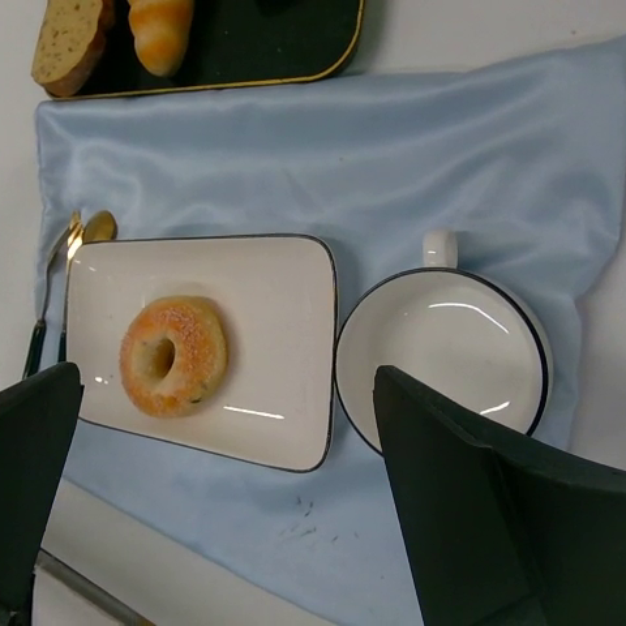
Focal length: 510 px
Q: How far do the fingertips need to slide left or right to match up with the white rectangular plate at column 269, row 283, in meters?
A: Looks like 0.021 m right.
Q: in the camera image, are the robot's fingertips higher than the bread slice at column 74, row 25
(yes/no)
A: No.
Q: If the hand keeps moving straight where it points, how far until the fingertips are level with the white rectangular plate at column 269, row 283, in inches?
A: Roughly 6.1 in ahead of the tips.
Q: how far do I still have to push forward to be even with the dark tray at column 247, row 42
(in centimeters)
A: Around 30.6 cm to go.
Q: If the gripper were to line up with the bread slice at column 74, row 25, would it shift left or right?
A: It's left for the bread slice at column 74, row 25.
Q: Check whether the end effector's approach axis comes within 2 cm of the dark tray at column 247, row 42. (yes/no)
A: no
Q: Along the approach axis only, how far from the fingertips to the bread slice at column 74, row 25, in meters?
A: Around 0.379 m forward.
